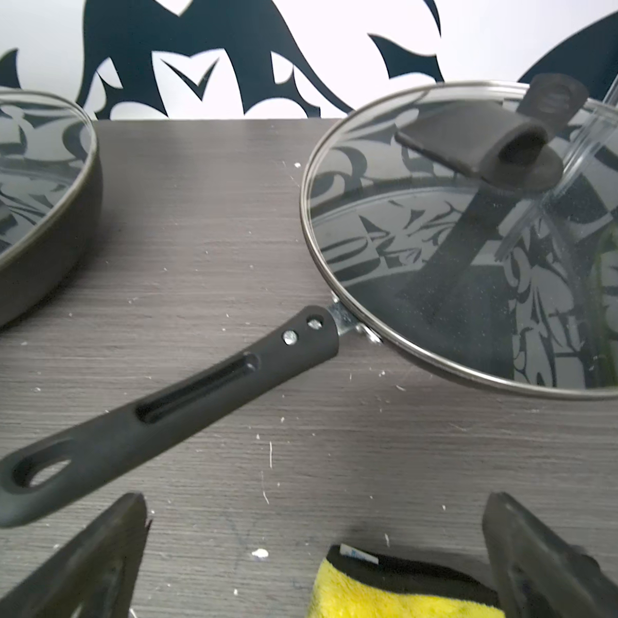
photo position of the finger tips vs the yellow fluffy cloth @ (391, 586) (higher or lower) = higher
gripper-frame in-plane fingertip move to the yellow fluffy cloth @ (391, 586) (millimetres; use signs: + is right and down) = 35, 116
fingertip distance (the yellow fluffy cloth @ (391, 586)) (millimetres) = 128
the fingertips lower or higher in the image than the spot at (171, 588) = higher
